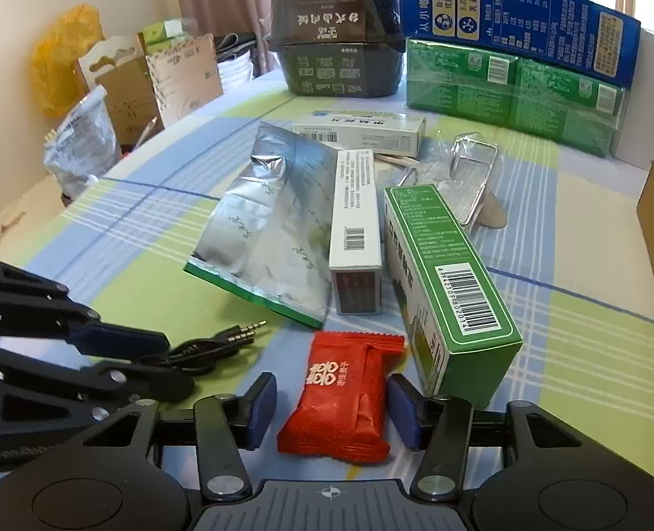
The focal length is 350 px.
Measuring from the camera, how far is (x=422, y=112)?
0.410 metres

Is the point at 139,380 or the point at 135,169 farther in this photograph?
the point at 135,169

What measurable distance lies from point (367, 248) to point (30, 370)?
161 millimetres

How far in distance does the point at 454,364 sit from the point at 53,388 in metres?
0.144

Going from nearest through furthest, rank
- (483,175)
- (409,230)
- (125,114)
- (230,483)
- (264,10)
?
(230,483) → (409,230) → (483,175) → (125,114) → (264,10)

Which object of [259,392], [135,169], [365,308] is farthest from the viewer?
[135,169]

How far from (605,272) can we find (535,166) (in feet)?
0.480

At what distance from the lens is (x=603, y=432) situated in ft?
0.417

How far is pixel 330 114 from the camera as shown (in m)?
0.347

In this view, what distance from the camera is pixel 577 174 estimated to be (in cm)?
29.5

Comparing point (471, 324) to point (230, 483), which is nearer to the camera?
point (230, 483)

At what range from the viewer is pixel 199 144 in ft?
1.310

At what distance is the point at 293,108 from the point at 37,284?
39.5cm

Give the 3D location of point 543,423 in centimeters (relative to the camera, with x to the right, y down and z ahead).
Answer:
(5.3, 3.8, 7.0)

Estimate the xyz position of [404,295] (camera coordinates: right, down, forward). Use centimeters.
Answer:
(4.0, 1.5, 18.0)

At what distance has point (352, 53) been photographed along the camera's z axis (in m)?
0.402

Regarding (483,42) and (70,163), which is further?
(70,163)

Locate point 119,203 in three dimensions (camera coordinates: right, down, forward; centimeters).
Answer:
(-21.6, -6.9, 32.8)

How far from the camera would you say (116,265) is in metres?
0.254

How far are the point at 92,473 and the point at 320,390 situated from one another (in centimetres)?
10.7

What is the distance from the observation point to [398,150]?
306 mm

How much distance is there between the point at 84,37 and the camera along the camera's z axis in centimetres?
95.7

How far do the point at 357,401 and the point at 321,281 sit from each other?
8.2cm
